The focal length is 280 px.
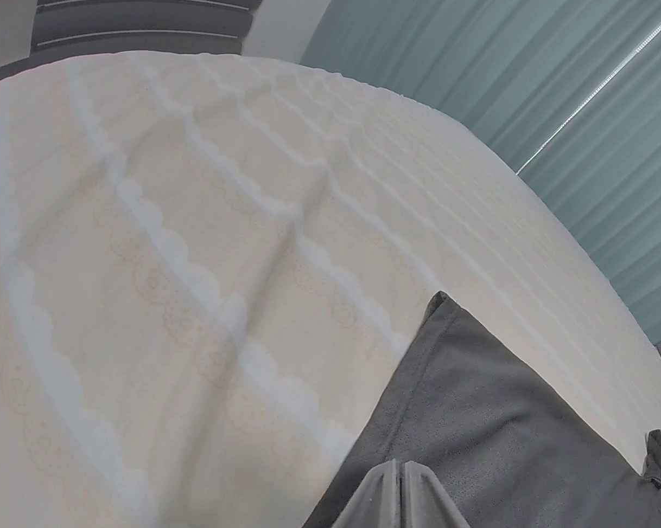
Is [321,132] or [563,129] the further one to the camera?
[563,129]

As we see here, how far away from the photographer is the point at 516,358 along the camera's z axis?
0.192 metres

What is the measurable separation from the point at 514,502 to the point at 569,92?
63.84 inches

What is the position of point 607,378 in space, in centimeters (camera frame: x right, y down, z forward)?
(40.9, 15.4, 26.8)

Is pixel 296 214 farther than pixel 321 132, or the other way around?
pixel 321 132

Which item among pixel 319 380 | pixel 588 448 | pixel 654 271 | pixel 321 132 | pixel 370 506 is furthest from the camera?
pixel 654 271

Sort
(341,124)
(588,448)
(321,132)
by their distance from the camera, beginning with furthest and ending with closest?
(341,124), (321,132), (588,448)

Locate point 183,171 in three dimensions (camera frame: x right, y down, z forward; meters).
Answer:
(-0.105, -0.068, 0.198)

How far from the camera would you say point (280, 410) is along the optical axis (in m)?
0.117

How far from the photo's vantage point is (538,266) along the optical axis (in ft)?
1.259

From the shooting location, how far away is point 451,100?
136.0 centimetres

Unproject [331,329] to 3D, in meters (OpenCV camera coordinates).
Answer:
(0.000, 0.037, 0.157)

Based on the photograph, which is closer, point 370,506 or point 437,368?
point 370,506

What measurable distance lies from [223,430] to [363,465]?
6.4cm

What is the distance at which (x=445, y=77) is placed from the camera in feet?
4.403

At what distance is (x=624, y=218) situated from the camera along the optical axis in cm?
91.1

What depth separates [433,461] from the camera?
0.116 metres

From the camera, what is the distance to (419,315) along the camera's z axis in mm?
193

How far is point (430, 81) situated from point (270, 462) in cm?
179.4

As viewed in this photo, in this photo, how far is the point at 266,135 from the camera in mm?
281

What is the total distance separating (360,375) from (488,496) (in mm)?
106

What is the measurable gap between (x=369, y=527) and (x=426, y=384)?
0.369ft

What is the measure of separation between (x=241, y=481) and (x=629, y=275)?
1.754 m
